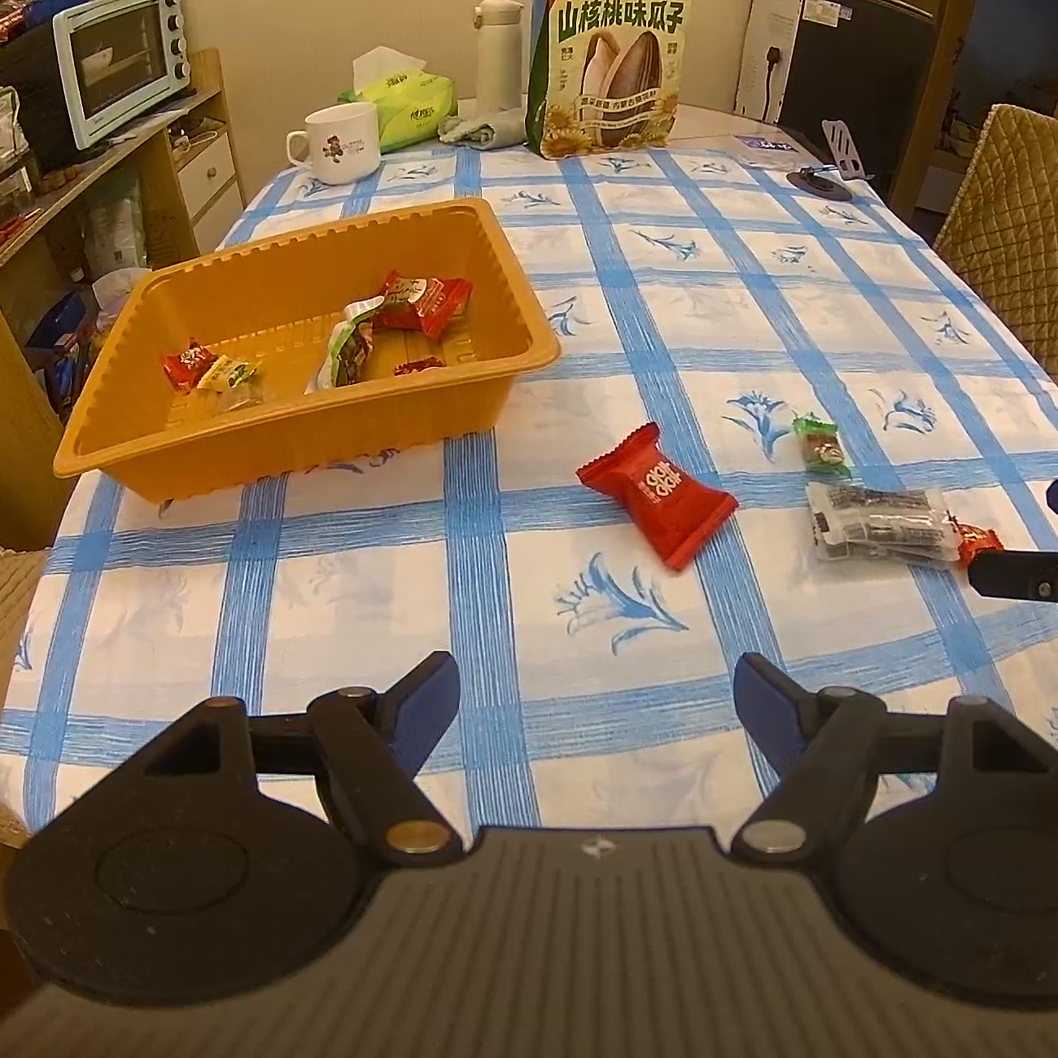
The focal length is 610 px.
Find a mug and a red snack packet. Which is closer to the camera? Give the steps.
Mug: pixel (338, 133), depth ≈ 52.0 cm
Red snack packet: pixel (674, 509), depth ≈ 29.0 cm
Comparison: 29.0 < 52.0
Closer to the camera: red snack packet
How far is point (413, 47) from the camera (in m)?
1.011
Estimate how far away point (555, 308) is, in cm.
42.3
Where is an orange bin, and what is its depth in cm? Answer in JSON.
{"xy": [267, 303], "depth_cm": 38.2}
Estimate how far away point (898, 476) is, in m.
0.346
